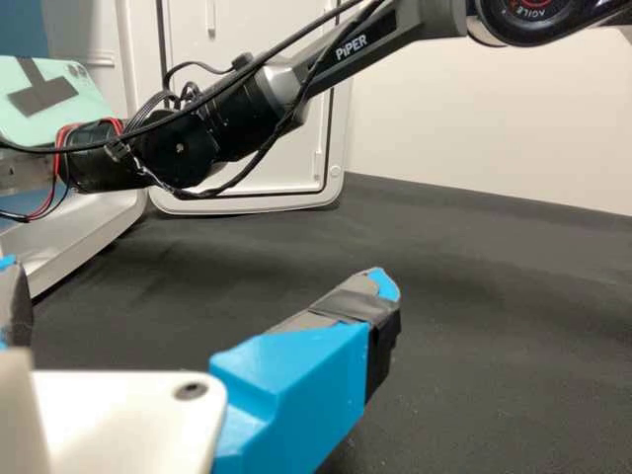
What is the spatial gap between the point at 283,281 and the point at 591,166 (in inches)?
20.84

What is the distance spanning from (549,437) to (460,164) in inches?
20.31

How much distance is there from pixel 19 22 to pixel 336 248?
0.380 metres

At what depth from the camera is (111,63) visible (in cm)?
45.6

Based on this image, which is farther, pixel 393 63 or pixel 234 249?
pixel 393 63

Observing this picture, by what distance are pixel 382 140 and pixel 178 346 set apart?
0.533 m

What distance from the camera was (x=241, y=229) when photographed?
54.6 cm

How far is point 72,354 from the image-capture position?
317 millimetres

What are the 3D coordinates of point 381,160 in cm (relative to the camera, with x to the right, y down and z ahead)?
(11.8, -13.6, 76.6)

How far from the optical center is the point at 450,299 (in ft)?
1.415

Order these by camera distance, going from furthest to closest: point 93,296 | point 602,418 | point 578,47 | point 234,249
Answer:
point 578,47, point 234,249, point 93,296, point 602,418

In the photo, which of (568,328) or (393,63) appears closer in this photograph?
(568,328)

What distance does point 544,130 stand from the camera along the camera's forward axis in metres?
0.675

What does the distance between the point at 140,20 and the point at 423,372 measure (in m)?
0.427

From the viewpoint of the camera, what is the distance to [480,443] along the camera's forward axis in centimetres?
27.7

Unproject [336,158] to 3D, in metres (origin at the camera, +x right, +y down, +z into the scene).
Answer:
(0.032, -0.114, 0.625)

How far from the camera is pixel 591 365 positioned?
0.355 meters

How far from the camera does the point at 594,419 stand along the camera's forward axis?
0.994 ft

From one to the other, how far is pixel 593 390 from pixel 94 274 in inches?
16.91

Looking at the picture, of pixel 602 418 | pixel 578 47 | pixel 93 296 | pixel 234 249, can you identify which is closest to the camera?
pixel 602 418

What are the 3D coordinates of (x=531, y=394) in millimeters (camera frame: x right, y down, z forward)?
(156, 112, 321)

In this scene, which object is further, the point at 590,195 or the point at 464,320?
the point at 590,195

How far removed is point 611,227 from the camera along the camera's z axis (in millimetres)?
642
